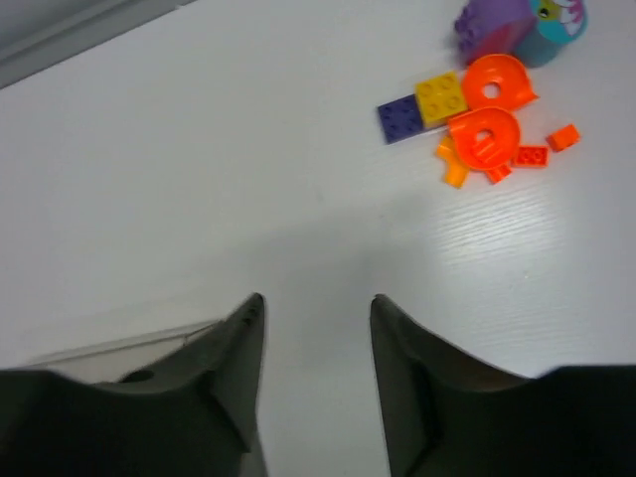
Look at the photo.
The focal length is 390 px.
Q: Distance of point [409, 408] from the lens?
A: 8.4 centimetres.
Q: Distance of point [184, 239] from the lens?
A: 37.7 centimetres.
Q: Distance of point [140, 176] from the lens?
A: 38.7 centimetres.
Q: Distance of point [174, 358] from the lens?
A: 8.6 centimetres.
Q: Distance of point [137, 359] from the lens?
A: 39.2 centimetres.
Q: Distance of point [68, 291] from the lens?
A: 41.0 centimetres.
